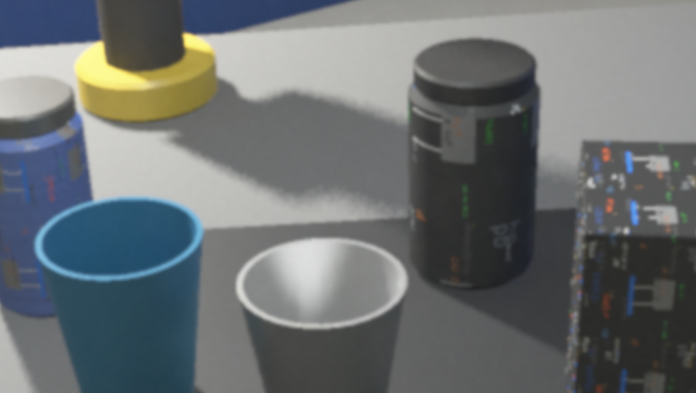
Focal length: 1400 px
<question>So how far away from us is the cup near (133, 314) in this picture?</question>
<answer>71.2 cm.</answer>
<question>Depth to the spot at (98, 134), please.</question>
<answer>109.8 cm.</answer>
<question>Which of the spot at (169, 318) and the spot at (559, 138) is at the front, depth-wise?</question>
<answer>The spot at (169, 318).</answer>
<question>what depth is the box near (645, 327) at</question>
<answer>63.9 cm.</answer>
